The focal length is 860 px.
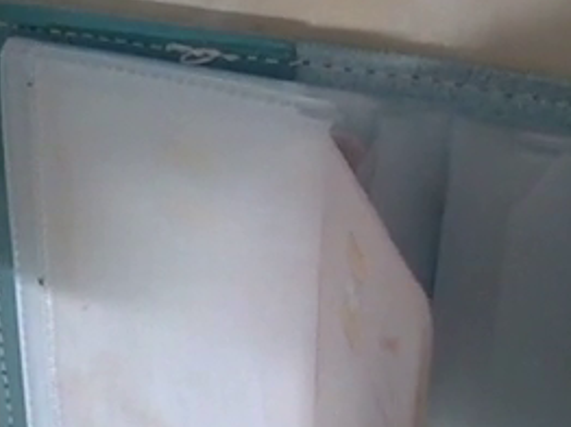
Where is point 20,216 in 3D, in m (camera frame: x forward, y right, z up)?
(0.141, -0.042, -0.001)

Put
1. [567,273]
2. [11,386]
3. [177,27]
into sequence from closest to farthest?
[567,273]
[177,27]
[11,386]

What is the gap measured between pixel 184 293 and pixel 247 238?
1.5 cm

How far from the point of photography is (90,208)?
5.22 inches

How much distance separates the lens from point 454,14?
4.24 inches

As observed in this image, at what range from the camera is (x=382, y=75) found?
0.111 m

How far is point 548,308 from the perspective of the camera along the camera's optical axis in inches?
4.10

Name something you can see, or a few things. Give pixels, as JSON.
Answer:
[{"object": "pale grey-white credit card", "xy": [382, 393]}]

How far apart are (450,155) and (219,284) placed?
4.0 centimetres

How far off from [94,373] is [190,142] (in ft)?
0.150

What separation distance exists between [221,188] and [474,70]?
1.49 inches

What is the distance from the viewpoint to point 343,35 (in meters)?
0.116

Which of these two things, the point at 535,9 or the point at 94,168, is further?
the point at 94,168

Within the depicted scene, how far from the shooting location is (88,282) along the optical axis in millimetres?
137

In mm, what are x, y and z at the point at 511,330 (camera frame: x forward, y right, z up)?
(107, 29, -15)

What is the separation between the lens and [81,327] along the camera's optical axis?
14.1cm

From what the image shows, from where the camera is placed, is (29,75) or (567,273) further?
(29,75)

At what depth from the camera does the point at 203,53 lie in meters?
0.121
